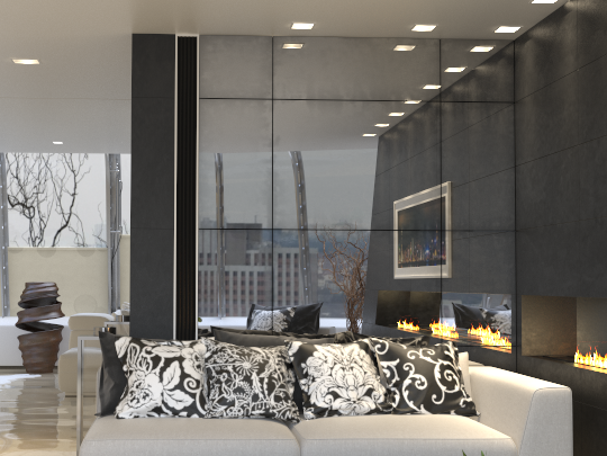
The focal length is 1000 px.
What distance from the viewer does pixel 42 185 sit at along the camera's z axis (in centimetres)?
1396

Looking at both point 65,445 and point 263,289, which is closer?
point 263,289

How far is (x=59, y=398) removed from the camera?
1044 cm

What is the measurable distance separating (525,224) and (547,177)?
1.59 ft

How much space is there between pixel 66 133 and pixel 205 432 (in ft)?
21.4

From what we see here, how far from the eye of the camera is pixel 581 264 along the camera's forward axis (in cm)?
580

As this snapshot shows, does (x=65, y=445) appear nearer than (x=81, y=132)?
Yes

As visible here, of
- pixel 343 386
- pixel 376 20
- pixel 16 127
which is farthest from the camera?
pixel 16 127

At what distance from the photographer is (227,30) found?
21.7 ft

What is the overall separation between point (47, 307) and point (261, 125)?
740cm

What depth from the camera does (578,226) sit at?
586 cm

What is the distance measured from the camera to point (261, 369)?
19.1ft

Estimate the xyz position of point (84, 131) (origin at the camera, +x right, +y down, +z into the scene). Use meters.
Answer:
(-2.42, -1.07, 10.89)

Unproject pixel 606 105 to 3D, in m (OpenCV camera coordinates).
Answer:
(1.62, -0.66, 5.50)

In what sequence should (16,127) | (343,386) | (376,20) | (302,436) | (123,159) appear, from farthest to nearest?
(123,159) → (16,127) → (376,20) → (343,386) → (302,436)

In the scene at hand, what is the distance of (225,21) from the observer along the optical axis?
6389 mm

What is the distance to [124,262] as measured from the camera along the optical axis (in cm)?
1430

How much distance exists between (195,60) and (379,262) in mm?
1843

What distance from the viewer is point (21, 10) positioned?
6.05m

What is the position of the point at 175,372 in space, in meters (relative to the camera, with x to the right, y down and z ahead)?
(-0.74, 0.84, 5.74)

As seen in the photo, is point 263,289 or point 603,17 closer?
point 603,17

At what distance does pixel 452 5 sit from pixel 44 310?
8660mm

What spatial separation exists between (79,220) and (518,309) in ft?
28.5
